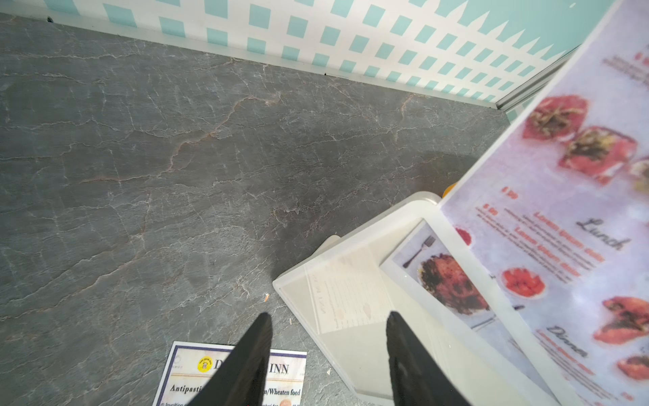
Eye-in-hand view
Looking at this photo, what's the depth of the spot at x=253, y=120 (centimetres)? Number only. 33.2
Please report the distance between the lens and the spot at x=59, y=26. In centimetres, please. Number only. 26.9
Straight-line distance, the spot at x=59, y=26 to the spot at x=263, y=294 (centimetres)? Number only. 38.2
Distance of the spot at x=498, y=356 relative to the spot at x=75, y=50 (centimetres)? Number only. 49.1
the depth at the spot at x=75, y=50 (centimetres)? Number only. 26.7
